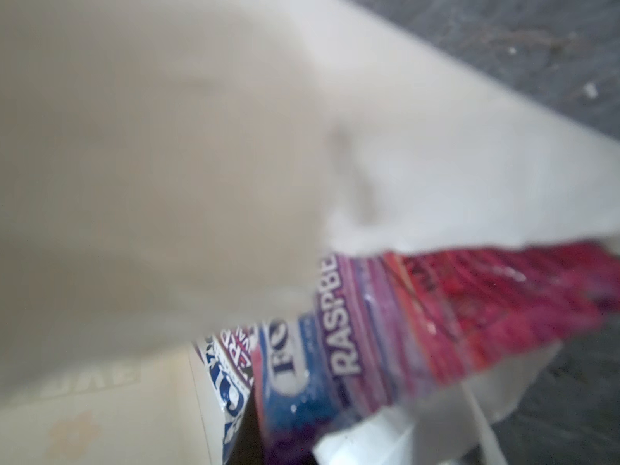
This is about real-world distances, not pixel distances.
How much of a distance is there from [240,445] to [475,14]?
0.136 meters

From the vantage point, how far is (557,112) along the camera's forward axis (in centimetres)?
7.9

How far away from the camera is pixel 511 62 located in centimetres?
8.6

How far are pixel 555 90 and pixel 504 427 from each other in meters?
0.089

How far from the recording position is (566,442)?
0.249ft

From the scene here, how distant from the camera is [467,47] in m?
0.093

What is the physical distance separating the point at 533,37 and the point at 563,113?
2.4 centimetres

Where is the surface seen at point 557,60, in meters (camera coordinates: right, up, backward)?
(0.066, 0.044, -0.081)

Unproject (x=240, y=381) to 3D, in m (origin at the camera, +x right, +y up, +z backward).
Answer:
(-0.030, -0.058, -0.105)

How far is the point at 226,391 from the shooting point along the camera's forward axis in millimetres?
110

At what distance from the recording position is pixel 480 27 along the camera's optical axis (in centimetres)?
9.2

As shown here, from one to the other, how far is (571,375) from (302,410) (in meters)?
0.069

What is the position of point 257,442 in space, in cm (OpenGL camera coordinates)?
(-1.3, -4.6, -5.9)

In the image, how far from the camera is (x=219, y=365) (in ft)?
0.375

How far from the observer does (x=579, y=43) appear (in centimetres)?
7.9

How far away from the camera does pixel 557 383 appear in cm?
7.7
